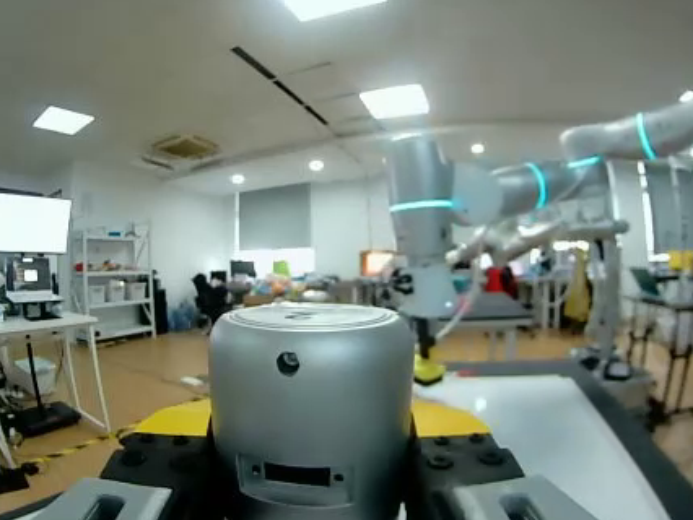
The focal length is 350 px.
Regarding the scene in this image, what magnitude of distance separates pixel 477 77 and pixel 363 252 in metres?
3.087

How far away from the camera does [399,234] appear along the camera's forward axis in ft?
1.751

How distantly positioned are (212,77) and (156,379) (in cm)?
274.6

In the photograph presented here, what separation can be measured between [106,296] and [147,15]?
364.1 cm

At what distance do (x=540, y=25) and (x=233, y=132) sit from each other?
342.7 centimetres

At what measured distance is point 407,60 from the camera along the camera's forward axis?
2490 mm

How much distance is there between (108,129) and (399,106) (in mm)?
3250

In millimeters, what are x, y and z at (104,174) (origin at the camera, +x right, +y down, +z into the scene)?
(-3519, -1260, 4045)

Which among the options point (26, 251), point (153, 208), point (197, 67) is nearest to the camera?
point (26, 251)

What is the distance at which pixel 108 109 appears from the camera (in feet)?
8.536

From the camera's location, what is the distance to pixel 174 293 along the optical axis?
518.3 centimetres

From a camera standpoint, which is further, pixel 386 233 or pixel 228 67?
pixel 386 233

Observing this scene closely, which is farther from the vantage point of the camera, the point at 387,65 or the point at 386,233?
the point at 386,233

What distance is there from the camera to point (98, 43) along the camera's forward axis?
5.342 ft

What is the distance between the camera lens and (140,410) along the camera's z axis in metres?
1.986

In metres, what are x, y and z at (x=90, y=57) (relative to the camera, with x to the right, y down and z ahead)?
(-1.928, -1.570, 1.749)

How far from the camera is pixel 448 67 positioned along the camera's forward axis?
2.551 meters

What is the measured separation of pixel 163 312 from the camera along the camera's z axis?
15.673 ft

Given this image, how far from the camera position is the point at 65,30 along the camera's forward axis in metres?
1.348

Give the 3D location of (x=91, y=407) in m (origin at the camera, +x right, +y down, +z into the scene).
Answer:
(-1.827, 1.097, 1.837)

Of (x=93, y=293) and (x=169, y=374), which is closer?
(x=169, y=374)

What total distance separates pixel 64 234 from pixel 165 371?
1801mm

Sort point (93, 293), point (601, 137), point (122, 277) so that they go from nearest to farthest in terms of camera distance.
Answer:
point (601, 137) < point (93, 293) < point (122, 277)
